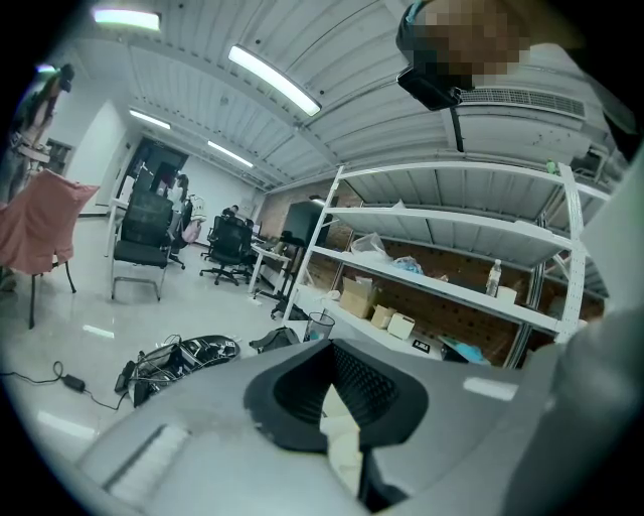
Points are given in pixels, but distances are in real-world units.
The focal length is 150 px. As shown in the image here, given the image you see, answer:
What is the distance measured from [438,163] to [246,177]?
4970mm

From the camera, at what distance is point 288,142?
2.425 meters

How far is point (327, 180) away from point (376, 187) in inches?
61.53

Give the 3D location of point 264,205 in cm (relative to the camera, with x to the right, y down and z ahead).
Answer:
(-206.5, -187.7, 472.0)

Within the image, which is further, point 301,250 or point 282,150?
point 282,150

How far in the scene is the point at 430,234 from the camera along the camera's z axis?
1.069 metres

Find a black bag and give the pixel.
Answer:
(181, 357)

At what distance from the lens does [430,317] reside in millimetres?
1148

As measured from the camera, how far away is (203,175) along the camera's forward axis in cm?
340.3

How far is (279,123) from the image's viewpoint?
195.4 centimetres

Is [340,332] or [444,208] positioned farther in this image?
[340,332]

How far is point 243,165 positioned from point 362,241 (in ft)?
13.844

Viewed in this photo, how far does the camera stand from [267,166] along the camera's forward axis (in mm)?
3393

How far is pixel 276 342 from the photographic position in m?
1.165

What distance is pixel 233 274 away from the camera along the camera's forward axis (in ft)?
9.002

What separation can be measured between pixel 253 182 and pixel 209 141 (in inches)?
78.61

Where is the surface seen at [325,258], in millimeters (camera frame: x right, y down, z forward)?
(-2, -34, 2182)

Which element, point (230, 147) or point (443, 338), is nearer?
point (443, 338)
